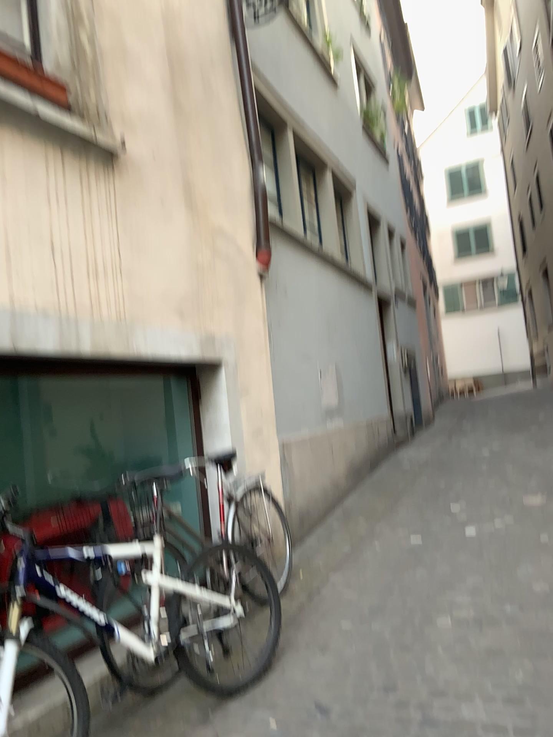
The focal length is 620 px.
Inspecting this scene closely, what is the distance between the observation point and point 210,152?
13.8 feet

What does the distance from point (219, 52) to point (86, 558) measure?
3.77 meters

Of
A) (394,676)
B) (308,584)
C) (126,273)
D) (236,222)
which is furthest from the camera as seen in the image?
(236,222)

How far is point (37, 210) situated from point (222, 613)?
1.94 meters

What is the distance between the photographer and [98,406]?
4000 millimetres

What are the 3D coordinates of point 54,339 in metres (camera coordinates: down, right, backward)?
(-0.12, -0.99, -2.75)

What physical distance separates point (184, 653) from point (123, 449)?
66.5 inches

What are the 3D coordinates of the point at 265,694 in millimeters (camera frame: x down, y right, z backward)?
(1409, -54, -2664)

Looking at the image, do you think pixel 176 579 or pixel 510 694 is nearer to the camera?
pixel 510 694

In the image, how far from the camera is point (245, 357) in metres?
4.33

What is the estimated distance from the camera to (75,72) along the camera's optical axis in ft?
10.3

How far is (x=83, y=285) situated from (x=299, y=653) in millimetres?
2055

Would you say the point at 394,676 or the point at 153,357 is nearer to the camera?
the point at 394,676

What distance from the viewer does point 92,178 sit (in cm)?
308

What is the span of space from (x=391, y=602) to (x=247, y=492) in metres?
1.10

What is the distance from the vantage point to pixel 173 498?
12.8 feet

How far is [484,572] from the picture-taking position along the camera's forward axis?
3729mm

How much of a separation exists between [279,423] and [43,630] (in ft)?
9.09

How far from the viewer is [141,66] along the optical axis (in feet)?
11.7

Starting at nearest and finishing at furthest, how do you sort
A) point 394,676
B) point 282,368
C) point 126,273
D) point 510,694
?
1. point 510,694
2. point 394,676
3. point 126,273
4. point 282,368

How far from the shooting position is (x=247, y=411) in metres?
4.27

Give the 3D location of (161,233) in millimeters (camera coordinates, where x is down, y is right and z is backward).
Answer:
(-761, -664, -3535)

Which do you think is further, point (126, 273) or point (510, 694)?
point (126, 273)
